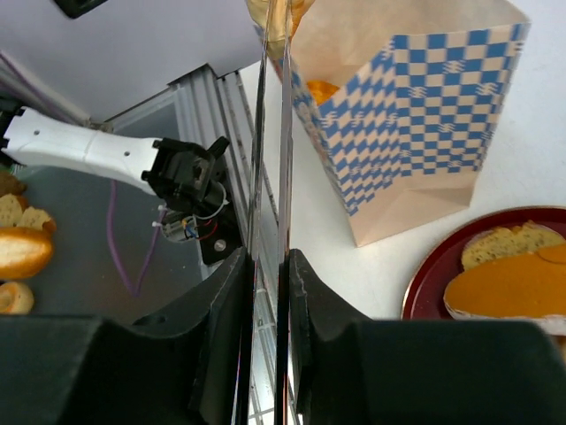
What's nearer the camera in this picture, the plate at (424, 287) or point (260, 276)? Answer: plate at (424, 287)
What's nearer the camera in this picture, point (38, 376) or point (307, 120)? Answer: point (38, 376)
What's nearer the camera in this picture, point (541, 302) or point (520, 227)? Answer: point (541, 302)
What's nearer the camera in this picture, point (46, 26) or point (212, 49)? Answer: point (46, 26)
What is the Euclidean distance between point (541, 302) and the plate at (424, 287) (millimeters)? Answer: 133
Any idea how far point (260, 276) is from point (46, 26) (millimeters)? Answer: 524
